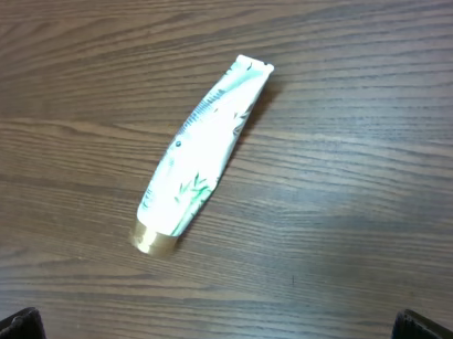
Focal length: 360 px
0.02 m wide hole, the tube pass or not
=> No.
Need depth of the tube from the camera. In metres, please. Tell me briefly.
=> 0.335 m or so.
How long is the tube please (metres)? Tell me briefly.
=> My estimate is 0.209 m.
